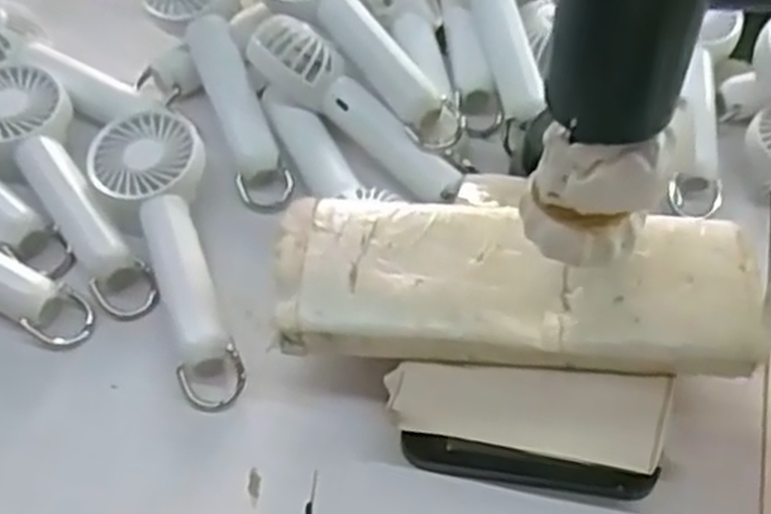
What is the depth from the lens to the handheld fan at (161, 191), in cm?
42.9
